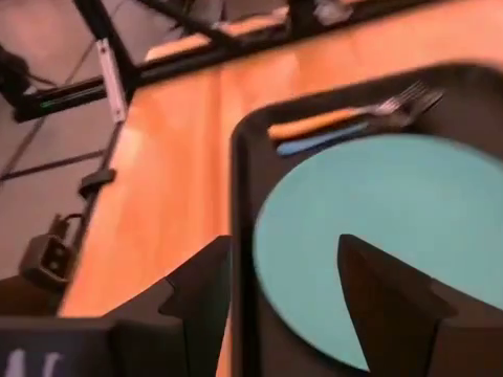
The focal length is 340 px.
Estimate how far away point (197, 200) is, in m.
0.408
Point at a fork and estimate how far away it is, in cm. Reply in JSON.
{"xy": [283, 131], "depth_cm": 43.4}
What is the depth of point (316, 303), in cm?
27.8
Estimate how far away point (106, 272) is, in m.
0.376
